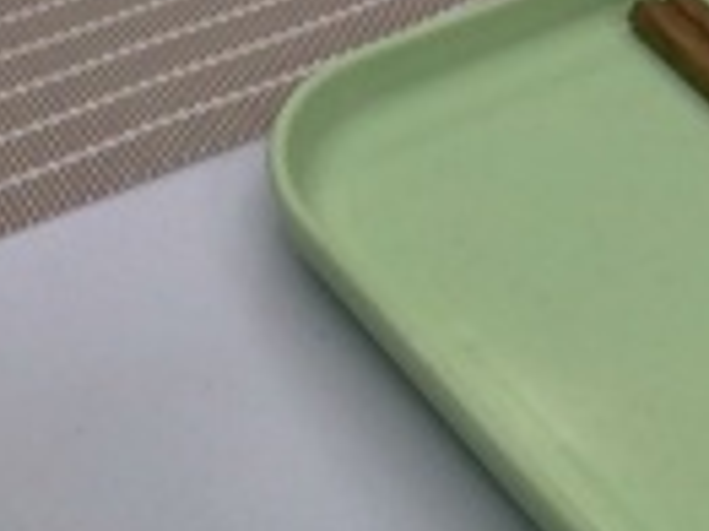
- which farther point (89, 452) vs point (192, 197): point (192, 197)
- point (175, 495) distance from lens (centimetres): 17
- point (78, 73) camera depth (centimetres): 23
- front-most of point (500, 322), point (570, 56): point (500, 322)
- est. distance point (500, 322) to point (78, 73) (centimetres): 10
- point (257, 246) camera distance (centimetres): 20
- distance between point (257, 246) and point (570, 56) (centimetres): 8
